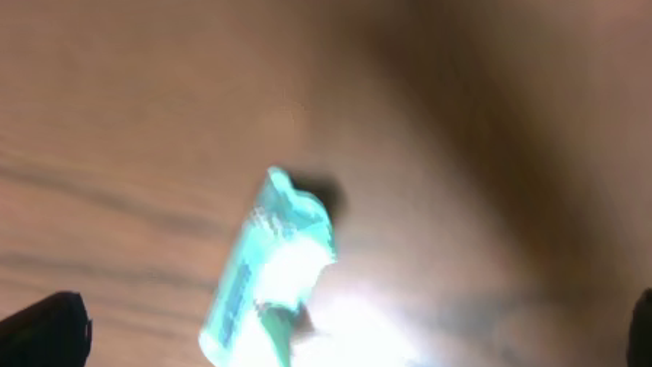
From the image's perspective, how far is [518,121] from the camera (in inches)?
11.99

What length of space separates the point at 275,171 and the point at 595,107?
210 mm

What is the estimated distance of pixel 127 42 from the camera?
0.33 meters

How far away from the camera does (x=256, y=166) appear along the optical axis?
1.053 feet

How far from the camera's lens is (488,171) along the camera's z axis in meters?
0.31

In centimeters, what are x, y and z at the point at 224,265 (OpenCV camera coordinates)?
(-6.9, 5.5, 32.3)

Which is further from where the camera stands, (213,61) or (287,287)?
(213,61)

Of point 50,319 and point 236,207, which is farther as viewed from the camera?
point 236,207

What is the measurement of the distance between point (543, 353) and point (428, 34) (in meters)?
0.22

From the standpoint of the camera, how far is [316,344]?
12.48 inches

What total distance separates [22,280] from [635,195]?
418mm

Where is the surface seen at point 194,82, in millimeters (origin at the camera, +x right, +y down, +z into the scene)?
(-93, -71, 326)

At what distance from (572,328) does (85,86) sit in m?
0.37

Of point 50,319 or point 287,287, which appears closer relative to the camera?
point 50,319

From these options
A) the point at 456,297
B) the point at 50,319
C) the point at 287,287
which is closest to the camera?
the point at 50,319

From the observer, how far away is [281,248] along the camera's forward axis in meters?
0.27

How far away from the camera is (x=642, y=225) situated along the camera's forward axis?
0.30 metres

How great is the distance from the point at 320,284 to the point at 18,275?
0.722ft

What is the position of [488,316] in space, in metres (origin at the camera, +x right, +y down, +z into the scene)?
(0.102, 0.084, 0.306)

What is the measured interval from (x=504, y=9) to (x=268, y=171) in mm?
189

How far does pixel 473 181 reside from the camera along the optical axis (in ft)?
1.01

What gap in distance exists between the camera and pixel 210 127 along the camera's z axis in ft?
1.06

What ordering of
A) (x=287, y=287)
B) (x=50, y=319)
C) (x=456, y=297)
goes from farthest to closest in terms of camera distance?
(x=456, y=297)
(x=287, y=287)
(x=50, y=319)
